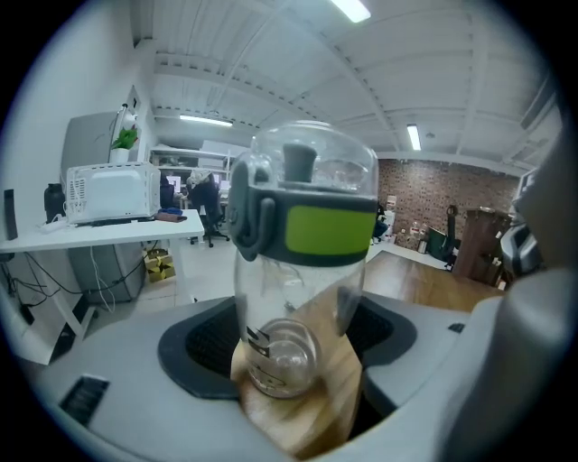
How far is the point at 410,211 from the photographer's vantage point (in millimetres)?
3108

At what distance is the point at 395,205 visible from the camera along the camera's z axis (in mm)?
3386

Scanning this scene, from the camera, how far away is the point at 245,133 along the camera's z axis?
3.483m

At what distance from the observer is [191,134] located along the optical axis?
283.7 centimetres

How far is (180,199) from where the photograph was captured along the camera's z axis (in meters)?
2.126

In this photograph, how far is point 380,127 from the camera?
2475mm

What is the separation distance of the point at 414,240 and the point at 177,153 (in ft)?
21.193

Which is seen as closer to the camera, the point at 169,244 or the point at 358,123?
the point at 169,244

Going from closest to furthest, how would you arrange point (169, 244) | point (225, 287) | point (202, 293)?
point (169, 244), point (202, 293), point (225, 287)

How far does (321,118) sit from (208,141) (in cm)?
343.5

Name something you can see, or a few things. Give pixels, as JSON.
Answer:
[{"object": "bottle", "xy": [302, 263]}]

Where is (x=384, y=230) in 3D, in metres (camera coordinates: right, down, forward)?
(2.392, 0.014, 3.081)

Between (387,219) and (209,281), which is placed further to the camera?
(387,219)

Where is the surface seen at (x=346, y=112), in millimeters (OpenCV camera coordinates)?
(1218, -2570, 2298)

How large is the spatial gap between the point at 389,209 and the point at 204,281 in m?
4.587

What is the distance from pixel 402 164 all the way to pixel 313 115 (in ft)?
9.466

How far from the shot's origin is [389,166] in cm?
337.1

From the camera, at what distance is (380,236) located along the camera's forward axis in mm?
3346
